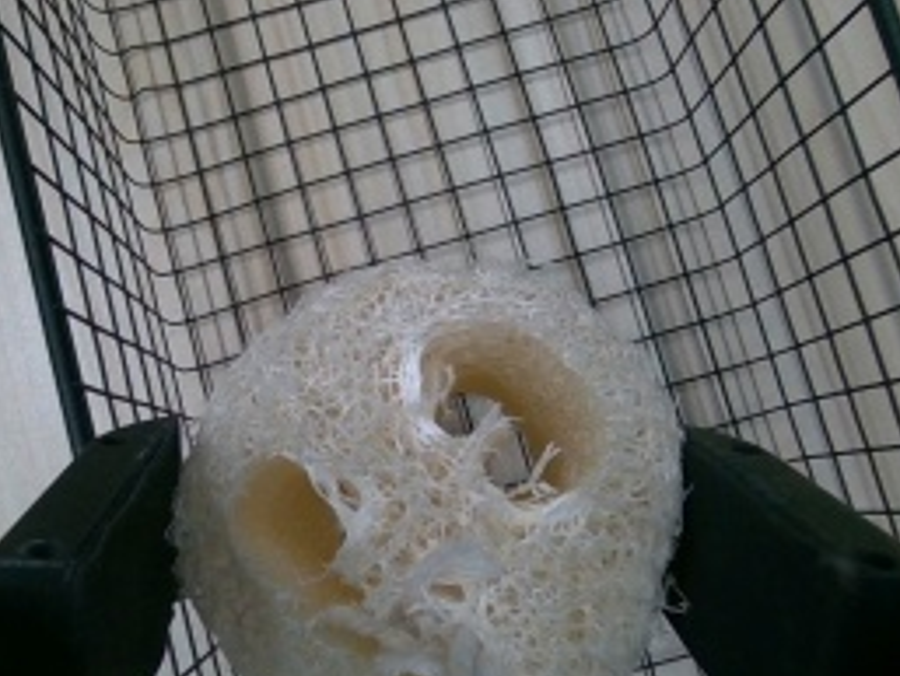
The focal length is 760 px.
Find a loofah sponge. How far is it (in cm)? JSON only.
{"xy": [428, 597], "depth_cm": 7.9}
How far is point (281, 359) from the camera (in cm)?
8.6
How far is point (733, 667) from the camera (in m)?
0.08
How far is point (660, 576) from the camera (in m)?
0.09
